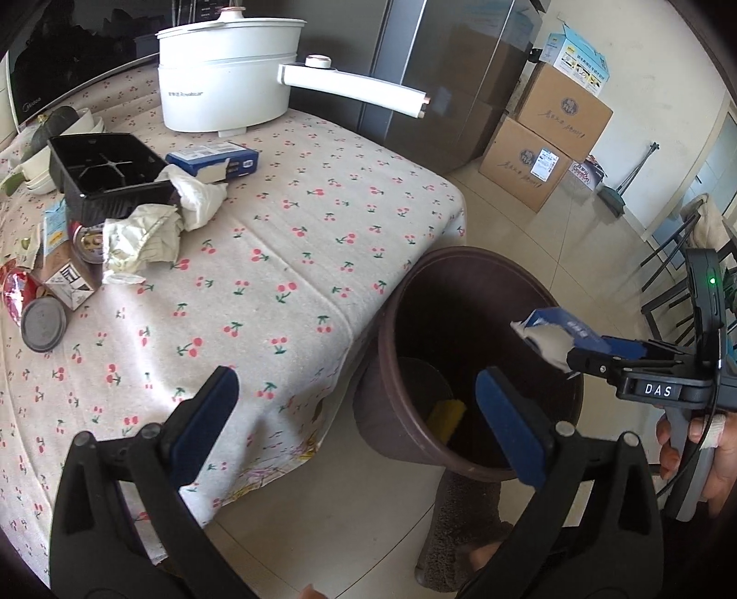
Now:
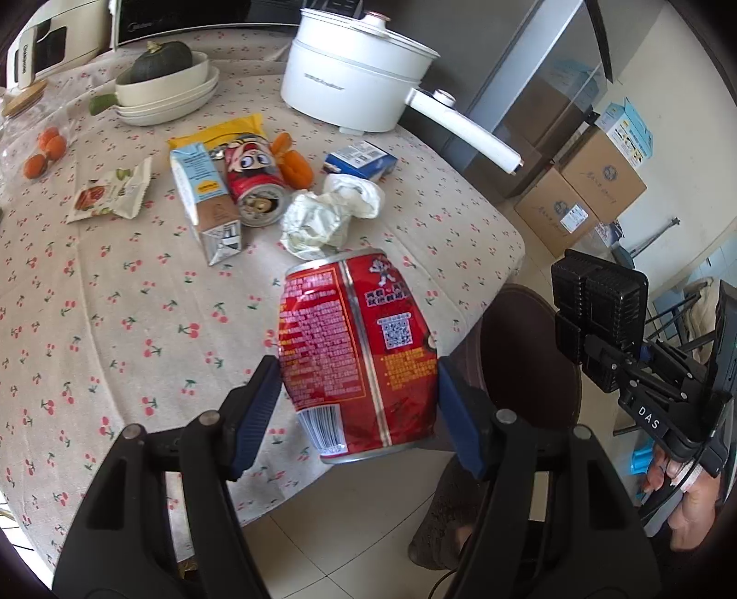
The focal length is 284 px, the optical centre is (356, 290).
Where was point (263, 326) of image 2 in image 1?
[106, 361]
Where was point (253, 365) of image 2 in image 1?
[98, 402]
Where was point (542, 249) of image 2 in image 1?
[518, 207]
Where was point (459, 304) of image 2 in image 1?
[333, 292]
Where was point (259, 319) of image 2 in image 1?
[103, 355]
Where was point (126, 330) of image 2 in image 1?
[25, 380]
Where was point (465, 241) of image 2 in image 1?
[357, 209]
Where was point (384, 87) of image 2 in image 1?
[247, 74]
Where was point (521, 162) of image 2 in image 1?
[426, 100]
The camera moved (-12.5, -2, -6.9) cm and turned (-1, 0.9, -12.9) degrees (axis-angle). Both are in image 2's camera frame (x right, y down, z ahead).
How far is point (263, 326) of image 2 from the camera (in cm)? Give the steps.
Match in image 1: (106, 361)
Lens distortion: too large to triangulate
Estimated depth ~ 21.1 cm
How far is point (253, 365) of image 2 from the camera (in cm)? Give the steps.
Match in image 1: (98, 402)
Lens distortion: too large to triangulate
Estimated depth ~ 19.4 cm
